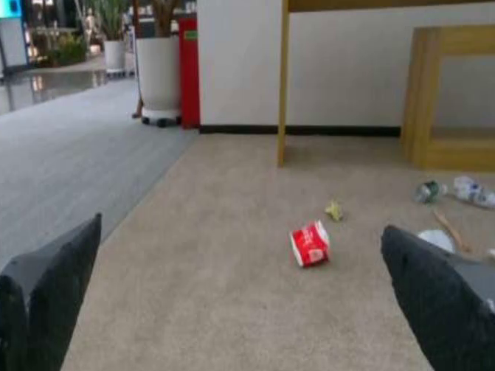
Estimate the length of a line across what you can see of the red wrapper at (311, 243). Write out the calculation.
Physical size ≈ 10.4 cm
Edges: (293, 250), (328, 237)
Size in the image = √((328 − 293)² + (250 − 237)²) = 37 px
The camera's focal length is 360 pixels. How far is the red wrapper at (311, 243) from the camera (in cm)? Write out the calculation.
Distance = focal length × physical size ÷ size in the image = 360 × 10.4 ÷ 37 = 101.2 cm
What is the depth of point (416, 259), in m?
0.105
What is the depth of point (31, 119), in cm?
316.9
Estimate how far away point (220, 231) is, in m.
1.222
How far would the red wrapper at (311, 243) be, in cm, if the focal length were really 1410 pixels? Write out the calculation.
Distance = focal length × physical size ÷ size in the image = 1410 × 10.4 ÷ 37 = 396.3 cm
